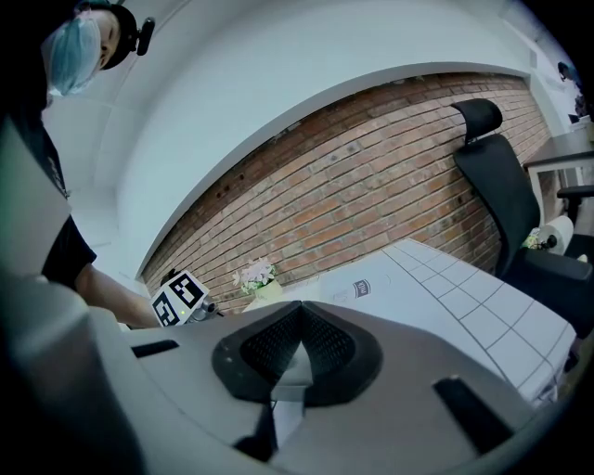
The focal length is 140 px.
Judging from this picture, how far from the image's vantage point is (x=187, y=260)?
0.957m

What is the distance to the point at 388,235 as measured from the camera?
546 mm

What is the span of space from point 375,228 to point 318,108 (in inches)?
23.22

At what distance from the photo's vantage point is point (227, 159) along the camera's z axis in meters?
0.584

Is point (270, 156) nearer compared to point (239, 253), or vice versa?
point (270, 156)

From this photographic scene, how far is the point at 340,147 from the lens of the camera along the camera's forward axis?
549mm

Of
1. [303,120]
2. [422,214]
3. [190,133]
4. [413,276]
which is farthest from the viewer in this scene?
[190,133]

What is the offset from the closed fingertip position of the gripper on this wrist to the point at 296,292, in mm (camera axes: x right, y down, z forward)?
(-2, 197, 470)

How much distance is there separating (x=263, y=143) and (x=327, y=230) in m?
0.560

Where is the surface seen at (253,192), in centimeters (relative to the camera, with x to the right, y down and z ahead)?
(-23.4, -22.0, 69.7)

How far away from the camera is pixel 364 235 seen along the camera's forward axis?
0.576 meters

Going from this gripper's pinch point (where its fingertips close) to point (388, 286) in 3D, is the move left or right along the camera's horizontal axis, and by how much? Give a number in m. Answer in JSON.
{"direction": "right", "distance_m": 0.242}

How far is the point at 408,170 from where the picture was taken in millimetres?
481

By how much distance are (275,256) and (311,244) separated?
0.667 ft

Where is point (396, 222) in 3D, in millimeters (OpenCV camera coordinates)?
(419, -53, 528)

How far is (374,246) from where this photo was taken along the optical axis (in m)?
0.569

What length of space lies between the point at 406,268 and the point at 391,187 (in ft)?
1.163

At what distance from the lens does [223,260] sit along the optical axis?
2.718 feet

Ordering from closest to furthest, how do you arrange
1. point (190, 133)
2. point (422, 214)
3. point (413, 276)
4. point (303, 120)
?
1. point (413, 276)
2. point (422, 214)
3. point (303, 120)
4. point (190, 133)

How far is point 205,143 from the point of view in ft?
1.929

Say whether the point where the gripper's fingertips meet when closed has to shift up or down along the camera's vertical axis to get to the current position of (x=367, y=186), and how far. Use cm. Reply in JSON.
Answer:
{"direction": "up", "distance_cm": 26.0}

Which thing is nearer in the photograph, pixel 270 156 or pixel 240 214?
pixel 270 156

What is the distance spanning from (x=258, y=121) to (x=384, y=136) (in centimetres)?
55.3

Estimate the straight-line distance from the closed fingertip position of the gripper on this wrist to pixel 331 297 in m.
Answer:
0.356

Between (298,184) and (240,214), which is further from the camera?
(240,214)

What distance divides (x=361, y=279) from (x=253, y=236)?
1.839 ft

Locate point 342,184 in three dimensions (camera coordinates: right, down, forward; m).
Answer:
(0.187, -0.219, 0.573)
